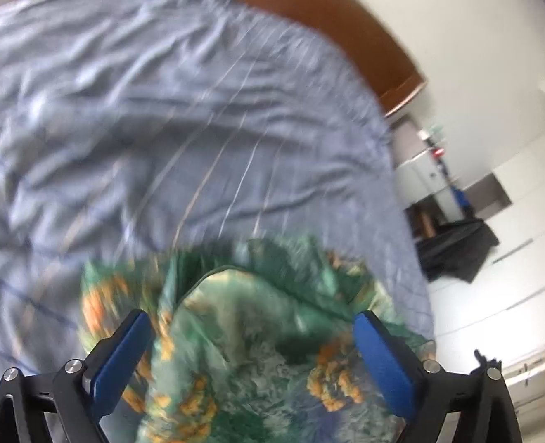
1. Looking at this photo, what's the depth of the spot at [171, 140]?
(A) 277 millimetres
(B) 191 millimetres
(A)
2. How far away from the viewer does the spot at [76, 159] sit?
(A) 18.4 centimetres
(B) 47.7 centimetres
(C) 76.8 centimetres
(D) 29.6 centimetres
(A)
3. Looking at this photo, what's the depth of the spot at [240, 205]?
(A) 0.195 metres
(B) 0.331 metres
(B)
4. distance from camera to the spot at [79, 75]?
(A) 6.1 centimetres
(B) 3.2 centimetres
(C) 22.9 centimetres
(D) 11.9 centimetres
(C)
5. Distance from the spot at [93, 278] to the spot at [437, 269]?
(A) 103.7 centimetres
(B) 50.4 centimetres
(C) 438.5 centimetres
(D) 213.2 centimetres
(D)
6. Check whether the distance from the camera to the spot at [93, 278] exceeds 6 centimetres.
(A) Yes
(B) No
(A)
